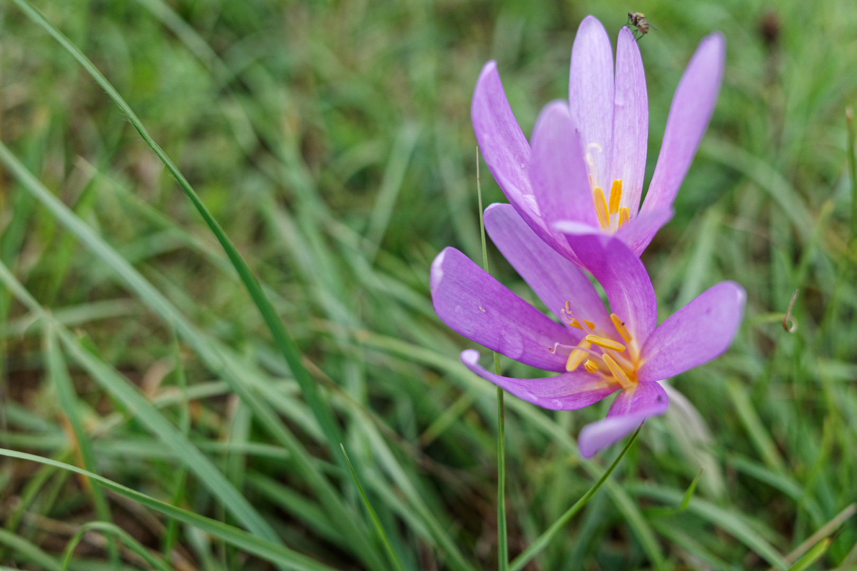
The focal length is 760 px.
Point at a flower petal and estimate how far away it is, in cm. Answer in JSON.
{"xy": [630, 121], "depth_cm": 17.1}
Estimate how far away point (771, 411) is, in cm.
25.5
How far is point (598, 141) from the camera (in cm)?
17.8
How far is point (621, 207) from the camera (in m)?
0.176
